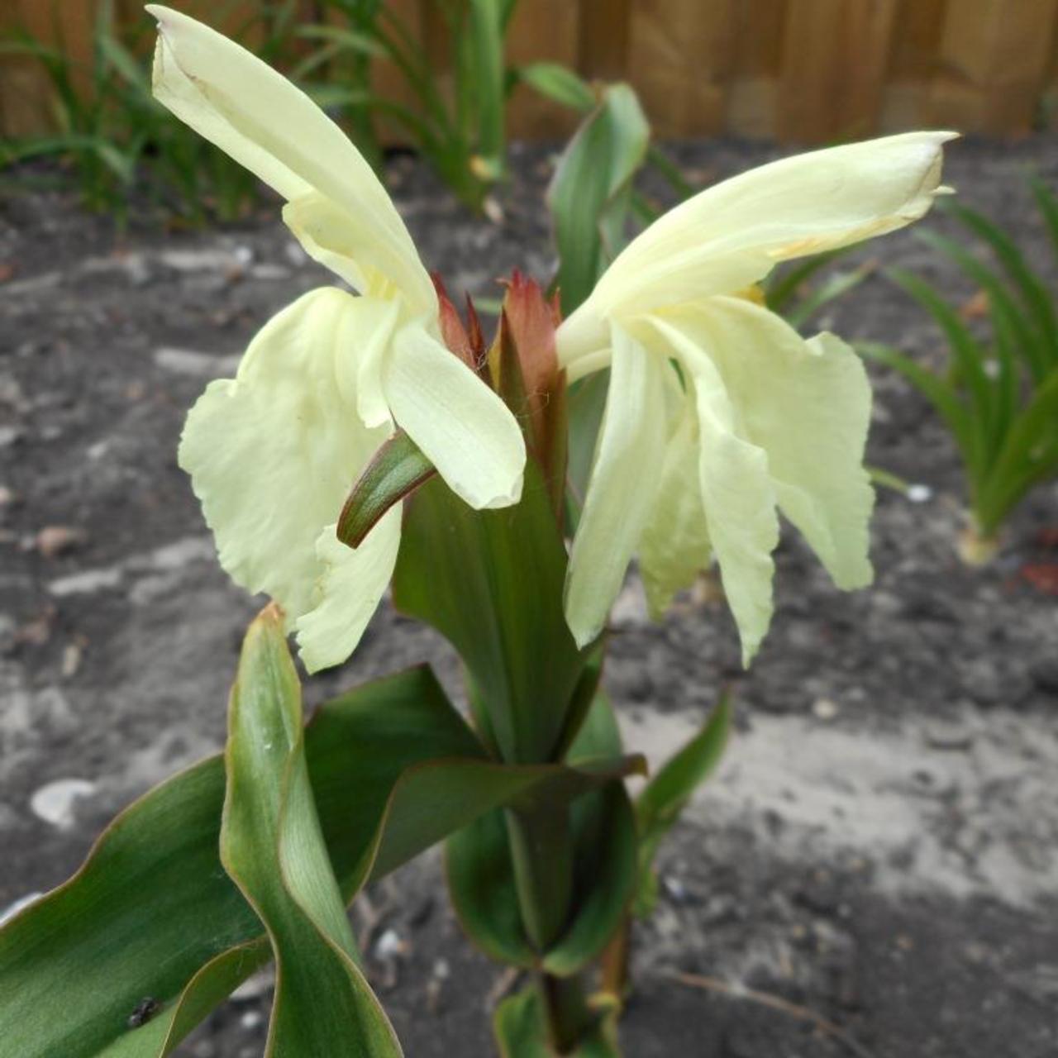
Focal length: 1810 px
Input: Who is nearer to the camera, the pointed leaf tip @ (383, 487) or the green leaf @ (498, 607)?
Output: the pointed leaf tip
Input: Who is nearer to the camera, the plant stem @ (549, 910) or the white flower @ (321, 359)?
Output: the white flower
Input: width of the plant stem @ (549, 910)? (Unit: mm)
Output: 8mm
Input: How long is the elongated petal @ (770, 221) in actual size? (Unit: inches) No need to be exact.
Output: 2in
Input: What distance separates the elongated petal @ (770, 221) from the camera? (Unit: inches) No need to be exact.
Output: 8in
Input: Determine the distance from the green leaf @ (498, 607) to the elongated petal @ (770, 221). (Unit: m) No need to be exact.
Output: 0.06m
